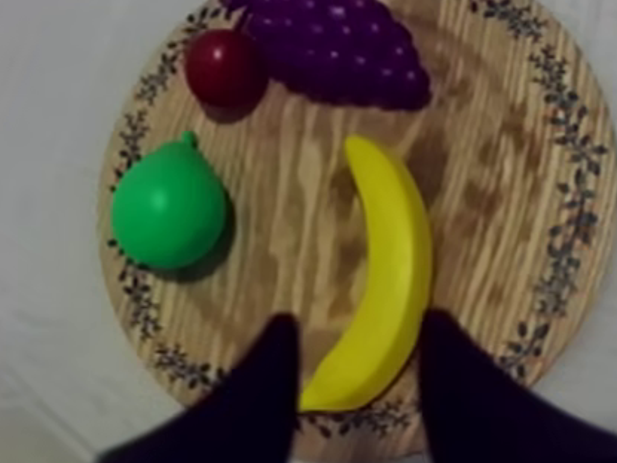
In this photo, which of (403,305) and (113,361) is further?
(113,361)

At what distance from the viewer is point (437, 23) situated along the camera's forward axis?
1.142ft

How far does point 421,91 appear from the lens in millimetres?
334

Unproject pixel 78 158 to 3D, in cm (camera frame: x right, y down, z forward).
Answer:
(-18.2, -5.7, 42.5)

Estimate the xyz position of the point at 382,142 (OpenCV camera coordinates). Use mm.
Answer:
(45, -55, 348)

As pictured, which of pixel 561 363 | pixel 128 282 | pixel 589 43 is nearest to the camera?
pixel 561 363

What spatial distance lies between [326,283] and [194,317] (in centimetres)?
8.6

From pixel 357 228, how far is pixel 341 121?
7.2cm

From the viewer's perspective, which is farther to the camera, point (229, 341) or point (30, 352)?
point (30, 352)

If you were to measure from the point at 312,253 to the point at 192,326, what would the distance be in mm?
88

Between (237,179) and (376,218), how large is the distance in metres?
0.115

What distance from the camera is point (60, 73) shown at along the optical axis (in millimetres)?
458

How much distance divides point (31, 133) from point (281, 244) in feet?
0.859

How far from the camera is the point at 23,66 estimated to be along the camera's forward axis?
48.0 cm

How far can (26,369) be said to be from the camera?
0.399 metres

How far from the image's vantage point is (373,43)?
32.7 cm

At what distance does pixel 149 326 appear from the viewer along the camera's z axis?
1.168 feet

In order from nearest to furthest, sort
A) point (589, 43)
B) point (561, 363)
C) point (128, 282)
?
point (561, 363) → point (589, 43) → point (128, 282)

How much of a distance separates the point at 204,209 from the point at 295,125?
0.292 feet

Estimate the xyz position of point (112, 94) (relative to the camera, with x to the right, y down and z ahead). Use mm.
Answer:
(-157, -107, 429)

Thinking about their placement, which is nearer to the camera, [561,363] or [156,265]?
[561,363]

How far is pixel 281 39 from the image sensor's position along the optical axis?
0.341m

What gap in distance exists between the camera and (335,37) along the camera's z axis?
0.328m
